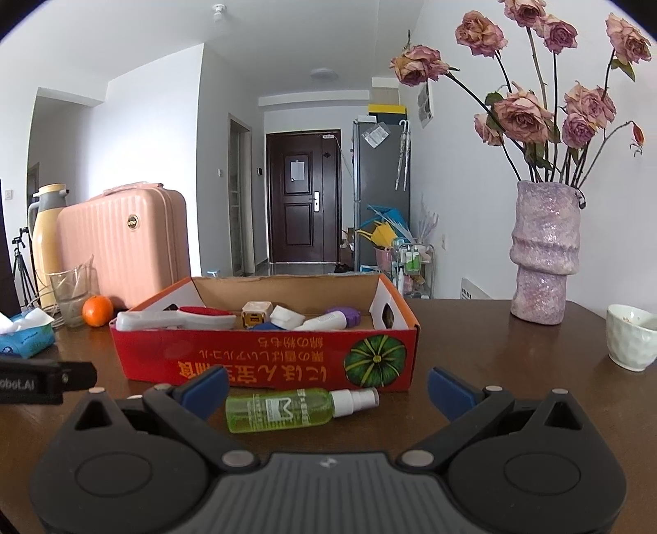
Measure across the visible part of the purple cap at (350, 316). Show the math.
Real size ≈ 4.7 cm
Endpoints: (335, 306), (359, 323)
Size in the image = √((359 - 335)² + (323 - 306)²) = 29 px
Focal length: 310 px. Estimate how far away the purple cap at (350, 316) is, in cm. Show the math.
Distance = focal length · real size / size in the image = 310 · 4.7 / 29 = 50.2 cm
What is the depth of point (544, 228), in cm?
39.3
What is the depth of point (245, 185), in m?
3.815
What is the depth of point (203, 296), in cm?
49.8
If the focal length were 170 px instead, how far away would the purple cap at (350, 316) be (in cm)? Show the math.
Distance = focal length · real size / size in the image = 170 · 4.7 / 29 = 27.6 cm
